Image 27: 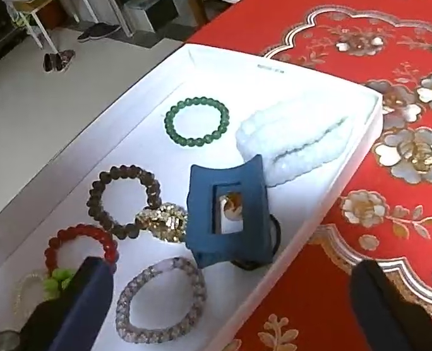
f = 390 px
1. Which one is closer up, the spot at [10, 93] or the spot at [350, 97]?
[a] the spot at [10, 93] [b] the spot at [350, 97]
b
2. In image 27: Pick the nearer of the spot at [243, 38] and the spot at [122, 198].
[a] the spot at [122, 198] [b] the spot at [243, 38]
a
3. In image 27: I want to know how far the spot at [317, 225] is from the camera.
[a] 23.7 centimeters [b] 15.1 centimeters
a
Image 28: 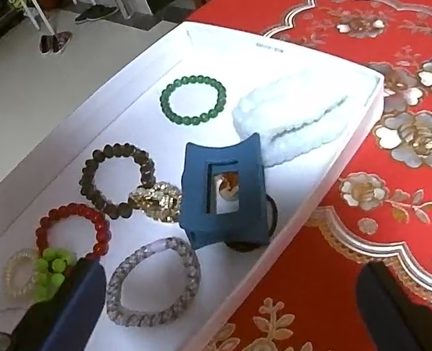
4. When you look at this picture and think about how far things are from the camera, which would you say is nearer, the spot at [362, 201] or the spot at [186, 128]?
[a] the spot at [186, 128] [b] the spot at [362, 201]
b
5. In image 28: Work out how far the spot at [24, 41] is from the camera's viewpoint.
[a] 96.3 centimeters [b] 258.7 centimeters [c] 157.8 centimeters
b
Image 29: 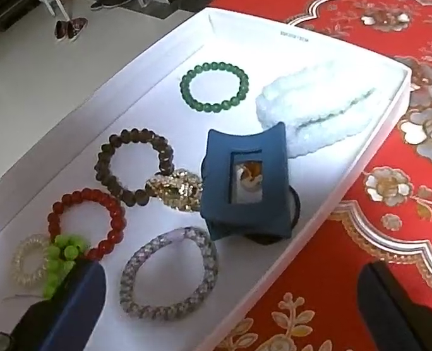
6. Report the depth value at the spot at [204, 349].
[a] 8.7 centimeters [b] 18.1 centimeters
b
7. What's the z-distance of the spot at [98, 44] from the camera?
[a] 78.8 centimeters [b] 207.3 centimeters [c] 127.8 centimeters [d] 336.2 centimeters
b
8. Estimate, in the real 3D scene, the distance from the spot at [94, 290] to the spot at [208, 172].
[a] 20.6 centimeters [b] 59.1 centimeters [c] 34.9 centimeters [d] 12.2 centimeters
d
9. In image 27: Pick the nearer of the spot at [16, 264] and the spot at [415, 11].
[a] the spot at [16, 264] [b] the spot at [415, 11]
a
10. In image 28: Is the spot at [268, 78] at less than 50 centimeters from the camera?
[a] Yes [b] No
a
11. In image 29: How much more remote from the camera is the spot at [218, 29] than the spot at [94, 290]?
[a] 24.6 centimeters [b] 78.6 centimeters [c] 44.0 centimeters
a
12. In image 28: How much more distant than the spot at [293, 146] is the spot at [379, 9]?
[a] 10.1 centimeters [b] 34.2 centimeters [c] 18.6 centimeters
a
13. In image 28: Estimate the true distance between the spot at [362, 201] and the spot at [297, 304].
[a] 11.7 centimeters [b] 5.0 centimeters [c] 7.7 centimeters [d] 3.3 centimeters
c
